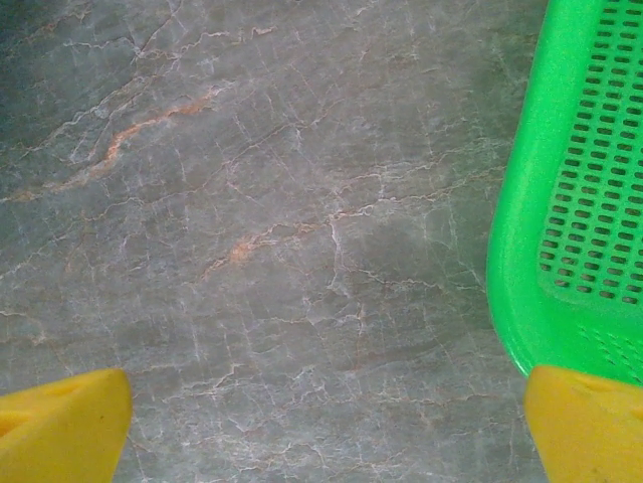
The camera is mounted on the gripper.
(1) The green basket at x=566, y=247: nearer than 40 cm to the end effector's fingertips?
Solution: Yes.
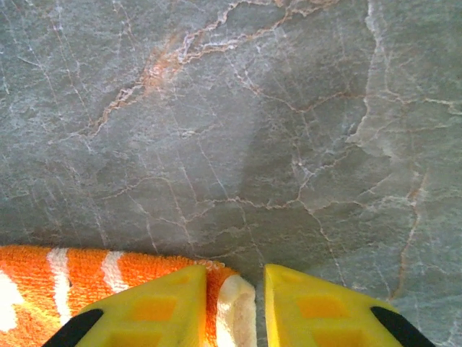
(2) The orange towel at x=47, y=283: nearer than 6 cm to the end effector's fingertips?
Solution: No.
